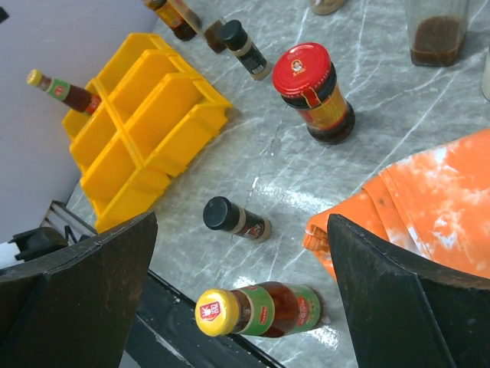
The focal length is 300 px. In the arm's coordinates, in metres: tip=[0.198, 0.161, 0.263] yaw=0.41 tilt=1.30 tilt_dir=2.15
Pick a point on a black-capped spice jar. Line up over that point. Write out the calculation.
Black-capped spice jar: pixel (223, 215)
Spot straight below the gripper: (362, 268)
Error right in the picture ~ -0.123 m
Error up in the picture ~ 0.055 m
Picture right, in the arm's axes = (cos(yaw), sin(yaw)) = (cos(0.41), sin(0.41)) = (0.917, 0.399)
Picture up, in the arm's axes = (-sin(yaw), cos(yaw)) = (-0.399, 0.917)
Move = error right * picture right + error up * picture up = -0.123 * (0.917, 0.399) + 0.055 * (-0.399, 0.917) = (-0.135, 0.001) m
Target = tip + move = (0.198, 0.161) + (-0.135, 0.001) = (0.063, 0.162) m
Distance to move = sqrt((-0.135)**2 + 0.001**2) = 0.135 m
Lined up before the move (within 0.02 m)? 0.135 >= 0.02, so no
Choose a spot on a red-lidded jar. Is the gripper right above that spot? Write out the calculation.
Red-lidded jar: pixel (303, 74)
Spot straight below the gripper: (362, 268)
Error right in the picture ~ -0.006 m
Error up in the picture ~ 0.185 m
Picture right, in the arm's axes = (cos(yaw), sin(yaw)) = (cos(0.41), sin(0.41)) = (0.917, 0.399)
Picture up, in the arm's axes = (-sin(yaw), cos(yaw)) = (-0.399, 0.917)
Move = error right * picture right + error up * picture up = -0.006 * (0.917, 0.399) + 0.185 * (-0.399, 0.917) = (-0.079, 0.167) m
Target = tip + move = (0.198, 0.161) + (-0.079, 0.167) = (0.119, 0.328) m
Distance to move = sqrt((-0.079)**2 + 0.167**2) = 0.185 m
Lined up (within 0.02 m)? 0.185 >= 0.02, so no
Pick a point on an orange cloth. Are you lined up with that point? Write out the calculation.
Orange cloth: pixel (426, 203)
Spot straight below the gripper: (362, 268)
Error right in the picture ~ 0.079 m
Error up in the picture ~ 0.056 m
Picture right, in the arm's axes = (cos(yaw), sin(yaw)) = (cos(0.41), sin(0.41)) = (0.917, 0.399)
Picture up, in the arm's axes = (-sin(yaw), cos(yaw)) = (-0.399, 0.917)
Move = error right * picture right + error up * picture up = 0.079 * (0.917, 0.399) + 0.056 * (-0.399, 0.917) = (0.050, 0.083) m
Target = tip + move = (0.198, 0.161) + (0.050, 0.083) = (0.248, 0.244) m
Distance to move = sqrt(0.050**2 + 0.083**2) = 0.097 m
Lined up (within 0.02 m)? 0.097 >= 0.02, so no
